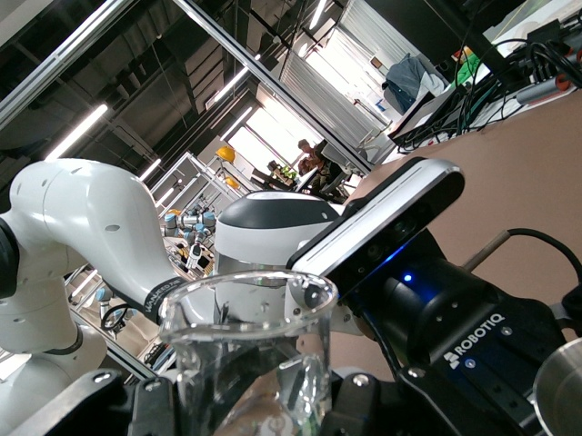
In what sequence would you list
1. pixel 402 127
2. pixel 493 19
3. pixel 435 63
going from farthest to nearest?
pixel 402 127 > pixel 435 63 > pixel 493 19

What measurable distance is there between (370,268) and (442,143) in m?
0.875

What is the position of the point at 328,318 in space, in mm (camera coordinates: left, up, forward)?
(-11, -31, 111)

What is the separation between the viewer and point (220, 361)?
99 millimetres

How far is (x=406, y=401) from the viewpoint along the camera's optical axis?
3.96 inches

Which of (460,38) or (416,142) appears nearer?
(460,38)

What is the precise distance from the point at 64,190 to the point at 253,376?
415 millimetres

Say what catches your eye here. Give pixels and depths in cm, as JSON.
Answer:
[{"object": "cup", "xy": [247, 359], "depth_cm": 10.0}]

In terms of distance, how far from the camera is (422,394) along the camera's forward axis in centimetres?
9.5

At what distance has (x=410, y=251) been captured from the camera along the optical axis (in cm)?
24.4

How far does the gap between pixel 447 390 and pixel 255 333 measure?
55mm

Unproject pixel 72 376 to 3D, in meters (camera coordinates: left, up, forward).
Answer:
(0.399, -0.284, 0.630)

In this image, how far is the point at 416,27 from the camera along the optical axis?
1.026m

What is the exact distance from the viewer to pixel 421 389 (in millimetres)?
96

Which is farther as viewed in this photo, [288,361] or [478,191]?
[478,191]

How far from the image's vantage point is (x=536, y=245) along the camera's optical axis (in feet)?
1.389

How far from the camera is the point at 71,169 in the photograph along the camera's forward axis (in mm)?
425

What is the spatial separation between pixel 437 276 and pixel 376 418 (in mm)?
149
